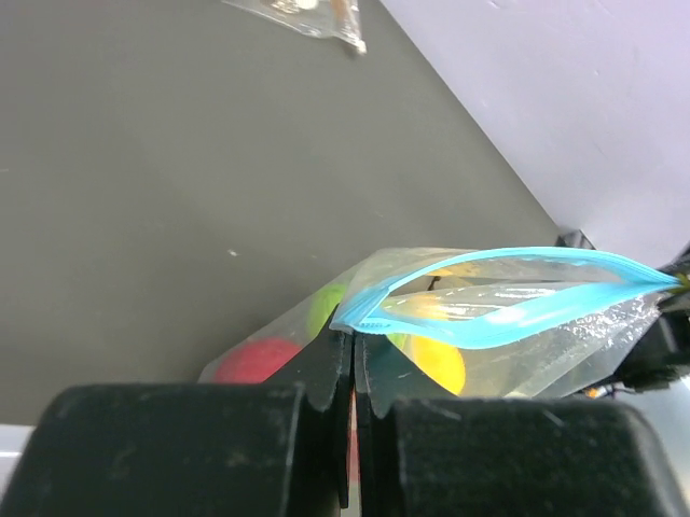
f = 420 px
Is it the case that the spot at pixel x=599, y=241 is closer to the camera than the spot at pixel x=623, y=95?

No

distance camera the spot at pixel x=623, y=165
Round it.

The camera is 66 centimeters from the spot at pixel x=623, y=165.

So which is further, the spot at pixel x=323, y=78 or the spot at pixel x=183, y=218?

That would be the spot at pixel x=323, y=78.

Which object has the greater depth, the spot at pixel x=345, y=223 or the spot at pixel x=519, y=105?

The spot at pixel x=519, y=105 is more distant.

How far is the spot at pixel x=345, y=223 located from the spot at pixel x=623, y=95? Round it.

I get 49 centimeters.

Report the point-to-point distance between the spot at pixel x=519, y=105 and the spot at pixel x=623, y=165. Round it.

Around 19 centimeters, point to point.

